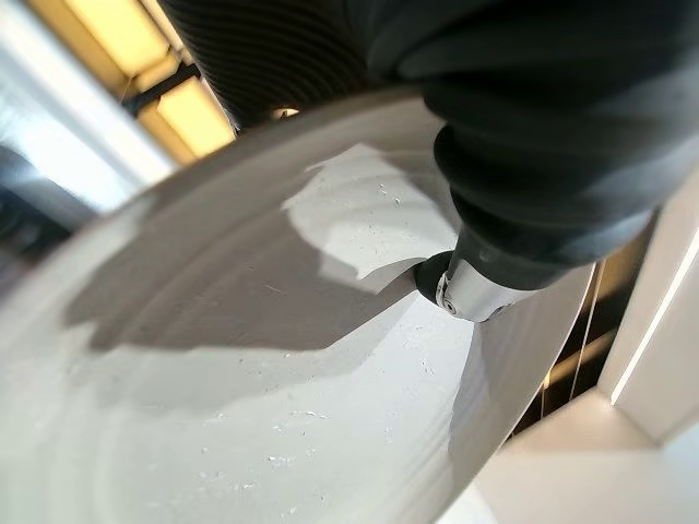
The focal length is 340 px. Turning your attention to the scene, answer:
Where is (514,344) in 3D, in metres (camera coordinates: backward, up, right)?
(-0.177, -0.033, 0.084)

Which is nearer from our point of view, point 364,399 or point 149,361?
point 149,361

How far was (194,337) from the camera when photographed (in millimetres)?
91

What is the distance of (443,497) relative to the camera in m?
0.198

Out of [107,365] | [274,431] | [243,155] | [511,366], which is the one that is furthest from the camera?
[511,366]

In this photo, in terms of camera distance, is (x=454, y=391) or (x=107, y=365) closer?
(x=107, y=365)

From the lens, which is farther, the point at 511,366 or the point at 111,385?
the point at 511,366

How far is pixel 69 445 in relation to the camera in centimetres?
8.0

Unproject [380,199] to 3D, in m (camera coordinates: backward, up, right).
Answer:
(-0.092, 0.023, 0.007)

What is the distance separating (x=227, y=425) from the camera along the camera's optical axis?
12.0 centimetres

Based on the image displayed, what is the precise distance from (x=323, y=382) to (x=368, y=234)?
2.62 inches

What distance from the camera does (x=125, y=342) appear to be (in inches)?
2.99

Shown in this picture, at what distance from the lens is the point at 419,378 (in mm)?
165

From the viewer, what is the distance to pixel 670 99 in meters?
0.037

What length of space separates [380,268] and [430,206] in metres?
0.026

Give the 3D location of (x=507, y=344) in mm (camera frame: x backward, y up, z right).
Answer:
(-177, -33, 80)

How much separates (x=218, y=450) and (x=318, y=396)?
4.0 centimetres

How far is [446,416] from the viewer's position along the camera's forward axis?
188 mm

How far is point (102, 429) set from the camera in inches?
3.40

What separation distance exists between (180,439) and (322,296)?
6.4 cm

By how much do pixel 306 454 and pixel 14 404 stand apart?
10.8 cm

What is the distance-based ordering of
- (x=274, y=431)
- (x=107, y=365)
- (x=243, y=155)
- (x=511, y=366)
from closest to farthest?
1. (x=243, y=155)
2. (x=107, y=365)
3. (x=274, y=431)
4. (x=511, y=366)

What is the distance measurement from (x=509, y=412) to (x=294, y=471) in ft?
0.410
